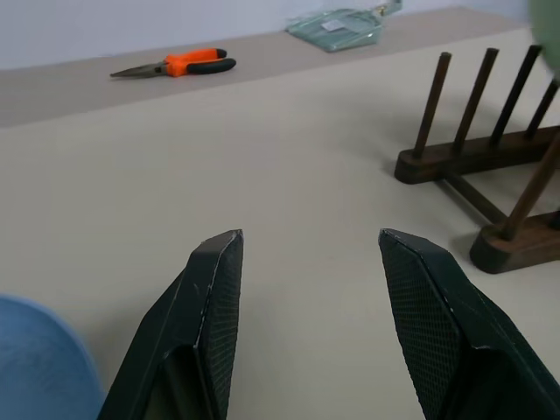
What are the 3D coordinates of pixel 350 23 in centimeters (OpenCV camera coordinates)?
(11.6, -31.2, 56.7)

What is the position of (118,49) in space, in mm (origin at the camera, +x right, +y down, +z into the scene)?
(-241, -242, 510)

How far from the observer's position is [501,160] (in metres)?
0.277

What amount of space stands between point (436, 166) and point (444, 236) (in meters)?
0.064

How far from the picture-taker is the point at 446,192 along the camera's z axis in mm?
258

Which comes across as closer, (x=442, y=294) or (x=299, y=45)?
(x=442, y=294)

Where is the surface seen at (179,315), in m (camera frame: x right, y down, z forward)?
(-0.019, 0.019, 0.064)

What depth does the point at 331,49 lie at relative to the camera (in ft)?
1.714

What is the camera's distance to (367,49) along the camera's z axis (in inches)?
20.90

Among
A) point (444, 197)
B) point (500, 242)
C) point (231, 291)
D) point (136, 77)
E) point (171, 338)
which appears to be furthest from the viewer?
point (136, 77)

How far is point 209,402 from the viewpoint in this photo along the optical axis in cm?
6.5

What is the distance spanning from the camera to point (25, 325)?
148 mm

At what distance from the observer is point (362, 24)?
557mm

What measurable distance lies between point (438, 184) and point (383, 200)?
52mm

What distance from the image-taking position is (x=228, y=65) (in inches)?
18.18

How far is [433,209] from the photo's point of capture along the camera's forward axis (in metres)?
0.242

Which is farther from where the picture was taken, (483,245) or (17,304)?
(483,245)

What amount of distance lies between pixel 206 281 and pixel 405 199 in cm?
21.0

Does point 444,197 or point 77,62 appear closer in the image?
point 444,197

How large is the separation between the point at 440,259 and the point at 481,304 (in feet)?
0.044

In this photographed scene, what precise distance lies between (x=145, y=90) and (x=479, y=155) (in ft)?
1.186

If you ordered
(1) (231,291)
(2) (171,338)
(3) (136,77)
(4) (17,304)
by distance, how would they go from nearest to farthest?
(2) (171,338) < (1) (231,291) < (4) (17,304) < (3) (136,77)
